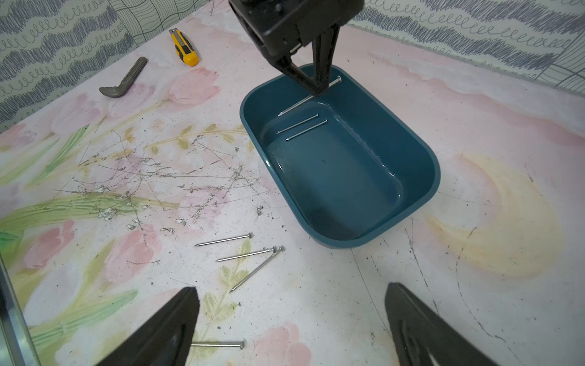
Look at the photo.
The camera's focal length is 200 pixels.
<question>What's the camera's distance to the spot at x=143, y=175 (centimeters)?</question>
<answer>33.0 cm</answer>
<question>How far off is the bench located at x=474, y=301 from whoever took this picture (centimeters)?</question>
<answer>21.3 cm</answer>
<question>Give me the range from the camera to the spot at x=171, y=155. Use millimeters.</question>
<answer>345 mm</answer>
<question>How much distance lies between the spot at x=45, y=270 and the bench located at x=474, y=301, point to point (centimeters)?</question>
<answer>51.8 cm</answer>
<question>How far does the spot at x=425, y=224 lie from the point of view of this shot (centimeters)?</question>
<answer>25.5 cm</answer>
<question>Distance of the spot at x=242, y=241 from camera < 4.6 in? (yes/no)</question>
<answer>no</answer>
